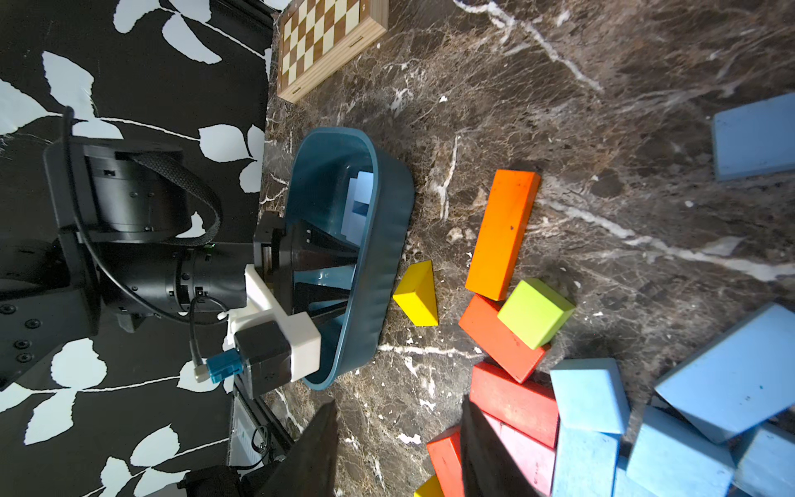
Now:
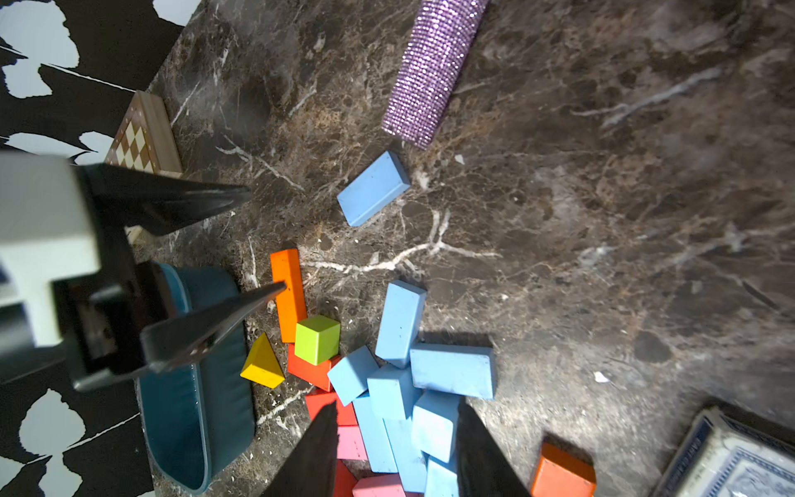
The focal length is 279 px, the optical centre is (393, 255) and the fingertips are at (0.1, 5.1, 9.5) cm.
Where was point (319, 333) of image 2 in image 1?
[561, 313]
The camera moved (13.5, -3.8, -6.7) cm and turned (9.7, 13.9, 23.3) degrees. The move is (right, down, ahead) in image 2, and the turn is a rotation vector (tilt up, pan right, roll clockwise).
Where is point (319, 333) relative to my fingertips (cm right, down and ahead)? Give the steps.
Match in image 1: (561, 313)
Lens distortion: small
With the camera's turn undone = (561, 313) rotated by (-9.7, -13.9, -23.3) degrees = (501, 300)
Disparity in x = 501 − 319 = 182 px
Pixels from centre = 501 − 393 = 108 px
Depth = (focal length × move right − pixels from centre × move ahead) ÷ disparity = (279 × 13.5 − 108 × (-6.7)) ÷ 182 = (3766.5 − (-723.6)) ÷ 182 = 4490.1 ÷ 182 = 24.7 cm
Right of the camera ≈ -6.6 cm
Down from the camera ≈ 6.5 cm
From the fingertips = (right, down, depth) − fingertips = (-6.6, 6.5, 24.7) − (0.1, 5.1, 9.5) = (-6.7, 1.4, 15.2) cm
Would closing now pinch that exact spot? no
